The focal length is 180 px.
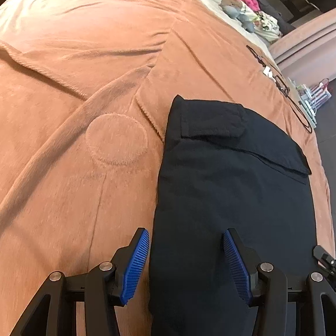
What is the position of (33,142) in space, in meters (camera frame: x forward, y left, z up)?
(0.107, 0.101, 0.022)

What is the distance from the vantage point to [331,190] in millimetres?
1008

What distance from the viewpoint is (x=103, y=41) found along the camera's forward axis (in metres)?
0.186

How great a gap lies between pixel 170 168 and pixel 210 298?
10.7 cm

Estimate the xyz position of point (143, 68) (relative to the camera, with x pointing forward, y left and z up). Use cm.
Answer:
(19.8, 3.2, 12.4)

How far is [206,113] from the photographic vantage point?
0.546 ft

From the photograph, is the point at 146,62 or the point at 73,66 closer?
the point at 73,66

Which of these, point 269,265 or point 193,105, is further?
point 193,105

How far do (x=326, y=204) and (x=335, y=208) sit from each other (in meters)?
0.870

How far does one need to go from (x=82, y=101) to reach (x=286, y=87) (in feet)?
2.515

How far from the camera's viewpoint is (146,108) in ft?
0.570

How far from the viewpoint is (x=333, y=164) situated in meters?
1.048

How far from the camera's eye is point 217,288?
10.6 centimetres

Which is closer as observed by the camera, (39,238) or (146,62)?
(39,238)

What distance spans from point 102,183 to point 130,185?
2.2 centimetres

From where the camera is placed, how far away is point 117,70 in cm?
17.6

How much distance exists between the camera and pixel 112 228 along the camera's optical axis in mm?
117
